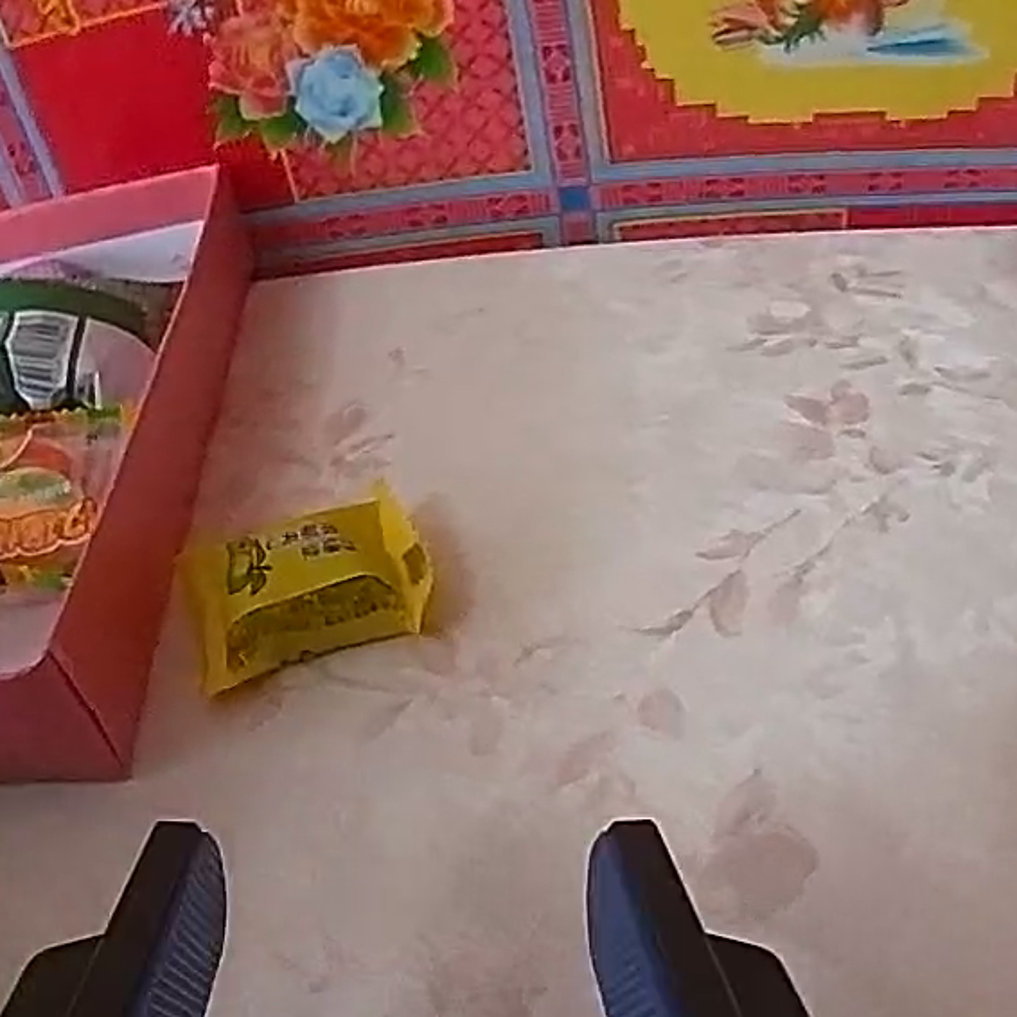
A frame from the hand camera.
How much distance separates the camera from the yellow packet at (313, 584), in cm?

~18.9 centimeters

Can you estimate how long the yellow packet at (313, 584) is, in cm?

~4.4 centimeters

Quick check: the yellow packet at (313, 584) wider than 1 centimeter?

yes

